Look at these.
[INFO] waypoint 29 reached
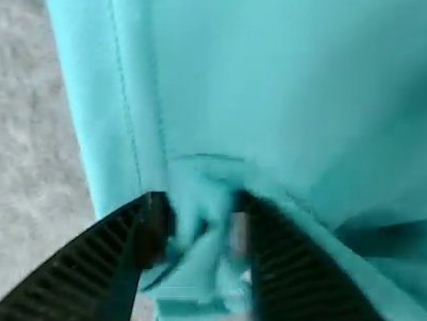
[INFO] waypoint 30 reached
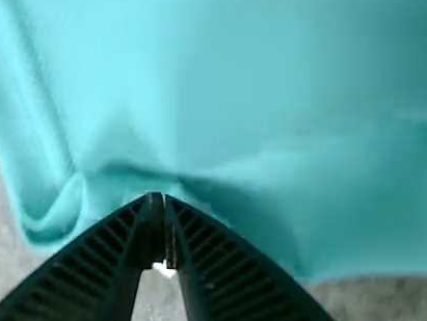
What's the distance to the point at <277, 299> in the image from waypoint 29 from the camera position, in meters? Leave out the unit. 0.090
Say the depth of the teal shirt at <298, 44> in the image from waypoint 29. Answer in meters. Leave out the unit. 0.106
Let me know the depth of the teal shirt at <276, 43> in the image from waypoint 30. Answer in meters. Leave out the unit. 0.120
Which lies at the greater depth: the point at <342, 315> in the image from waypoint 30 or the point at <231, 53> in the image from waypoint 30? point at <342, 315> in the image from waypoint 30
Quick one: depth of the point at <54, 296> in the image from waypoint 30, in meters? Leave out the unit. 0.089
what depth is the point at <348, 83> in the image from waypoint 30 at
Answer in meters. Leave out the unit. 0.126
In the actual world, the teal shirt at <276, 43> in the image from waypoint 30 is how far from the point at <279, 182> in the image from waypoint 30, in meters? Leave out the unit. 0.042
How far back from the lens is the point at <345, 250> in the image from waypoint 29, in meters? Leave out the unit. 0.130
